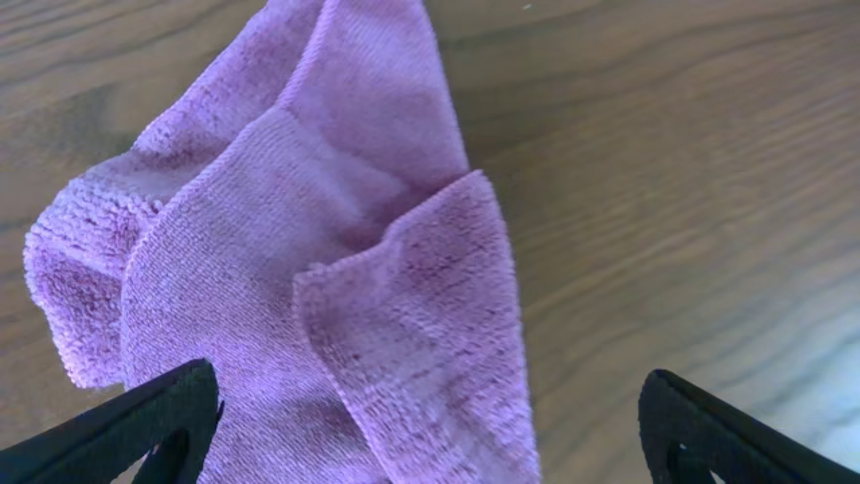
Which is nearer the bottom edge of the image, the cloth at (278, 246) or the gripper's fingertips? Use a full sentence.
The gripper's fingertips are closer to the bottom edge than the cloth at (278, 246).
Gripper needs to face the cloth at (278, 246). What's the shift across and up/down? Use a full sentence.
In the wrist camera view, aligning the jaws with the cloth takes a move of 5.3 cm to the left and 0.5 cm up.
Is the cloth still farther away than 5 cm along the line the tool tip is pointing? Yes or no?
Yes.
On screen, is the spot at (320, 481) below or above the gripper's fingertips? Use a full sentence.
The spot at (320, 481) appears below the gripper's fingertips in the 2D image.
